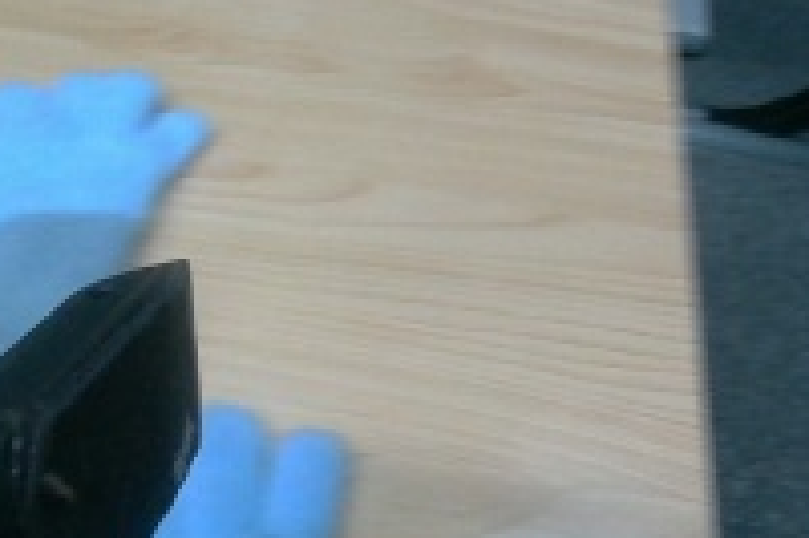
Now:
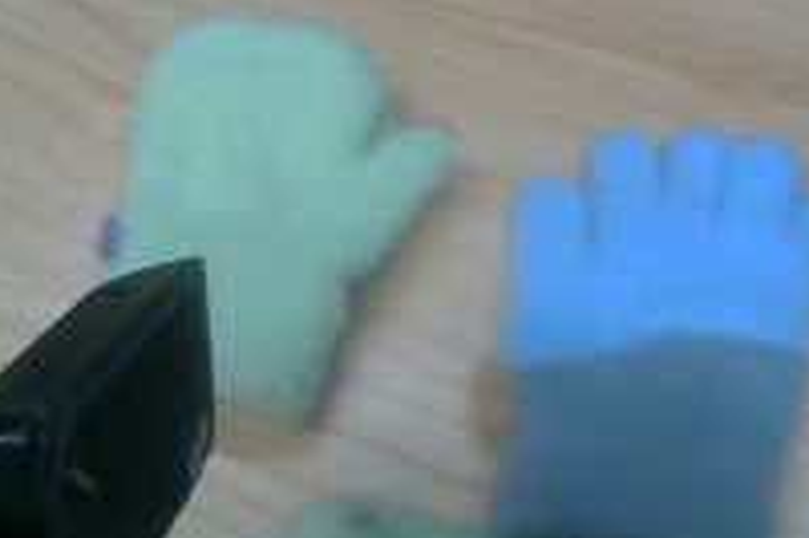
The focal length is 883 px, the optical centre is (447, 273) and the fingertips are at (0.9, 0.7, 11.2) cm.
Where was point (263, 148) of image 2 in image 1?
out of view
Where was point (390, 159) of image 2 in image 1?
out of view
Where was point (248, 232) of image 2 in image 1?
out of view
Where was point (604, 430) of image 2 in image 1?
out of view
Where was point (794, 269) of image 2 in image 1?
[136, 161]
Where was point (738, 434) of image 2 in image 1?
[57, 277]
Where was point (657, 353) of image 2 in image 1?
out of view
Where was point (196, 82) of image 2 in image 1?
out of view
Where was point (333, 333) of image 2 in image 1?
out of view
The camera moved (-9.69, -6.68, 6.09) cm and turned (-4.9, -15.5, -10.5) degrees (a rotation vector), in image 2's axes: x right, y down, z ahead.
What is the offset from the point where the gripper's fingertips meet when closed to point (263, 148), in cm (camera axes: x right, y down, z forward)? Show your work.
In image 1: out of view, so can't triangulate
Estimated depth ≈ 22.6 cm
Right of the camera = (x − centre x) × depth / focal length = (263 − 447) × 22.6 / 883 = -4.7 cm
Down from the camera = (y − centre y) × depth / focal length = (148 − 273) × 22.6 / 883 = -3.2 cm
Offset = (right, down, depth) − fingertips = (-4.7, -3.2, 22.6) − (0.9, 0.7, 11.2) = (-5.6, -3.9, 11.4) cm
Would the fingertips close on that exact spot? no
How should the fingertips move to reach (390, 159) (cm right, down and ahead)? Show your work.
In image 1: out of view, so can't triangulate
Estimated depth ≈ 22.5 cm
Right of the camera = (x − centre x) × depth / focal length = (390 − 447) × 22.5 / 883 = -1.5 cm
Down from the camera = (y − centre y) × depth / focal length = (159 − 273) × 22.5 / 883 = -2.9 cm
Offset = (right, down, depth) − fingertips = (-1.5, -2.9, 22.5) − (0.9, 0.7, 11.2) = (-2.4, -3.6, 11.3) cm
Would the fingertips close on that exact spot? no
